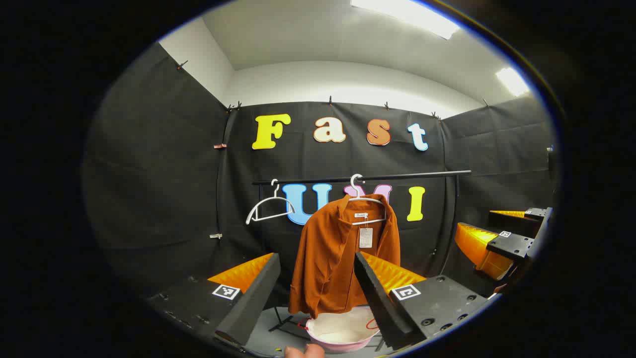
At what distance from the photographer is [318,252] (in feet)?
1.463

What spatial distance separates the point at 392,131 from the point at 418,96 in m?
1.293

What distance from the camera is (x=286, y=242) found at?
3.353 feet

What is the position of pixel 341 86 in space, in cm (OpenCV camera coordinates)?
(30.3, -134.8, 166.4)

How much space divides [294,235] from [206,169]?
2.634ft

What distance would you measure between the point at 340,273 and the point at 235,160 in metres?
1.061

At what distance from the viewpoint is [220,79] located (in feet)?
4.897

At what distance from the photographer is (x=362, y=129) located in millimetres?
1119

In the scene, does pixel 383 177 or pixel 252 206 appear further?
pixel 252 206

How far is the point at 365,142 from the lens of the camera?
110.6cm

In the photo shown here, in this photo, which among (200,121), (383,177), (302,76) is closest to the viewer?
(383,177)

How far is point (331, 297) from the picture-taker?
49.5cm

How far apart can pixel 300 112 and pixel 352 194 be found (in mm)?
814

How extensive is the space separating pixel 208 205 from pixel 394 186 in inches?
51.13

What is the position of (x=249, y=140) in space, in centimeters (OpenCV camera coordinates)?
(-51.4, -34.9, 110.0)

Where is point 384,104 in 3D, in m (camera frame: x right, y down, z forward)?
(0.589, -0.756, 1.142)

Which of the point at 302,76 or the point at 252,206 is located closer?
the point at 252,206

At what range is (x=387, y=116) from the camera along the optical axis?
1.114 metres

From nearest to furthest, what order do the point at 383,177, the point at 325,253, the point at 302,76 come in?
the point at 325,253 < the point at 383,177 < the point at 302,76

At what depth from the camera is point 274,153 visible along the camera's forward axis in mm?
1093

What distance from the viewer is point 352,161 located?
1090 mm

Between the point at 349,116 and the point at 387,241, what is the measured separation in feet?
3.414
